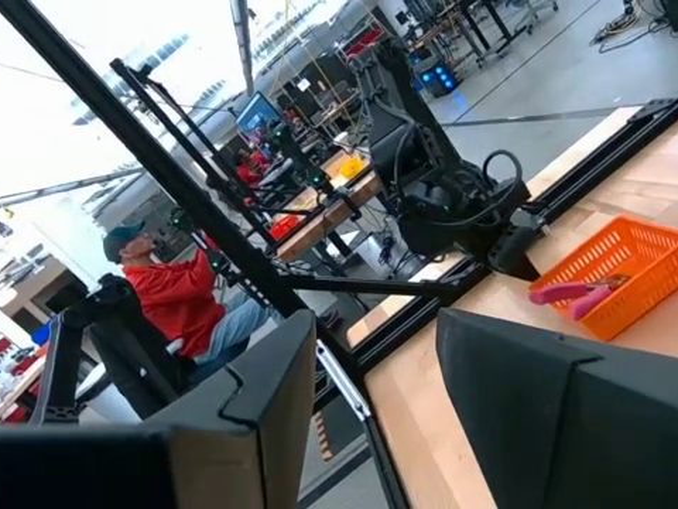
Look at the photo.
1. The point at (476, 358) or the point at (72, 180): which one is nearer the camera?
The point at (476, 358)
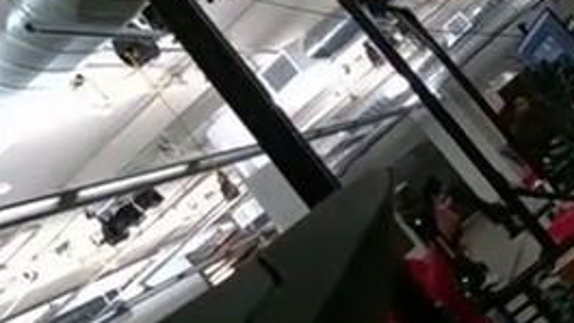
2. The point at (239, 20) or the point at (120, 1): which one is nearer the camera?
The point at (120, 1)
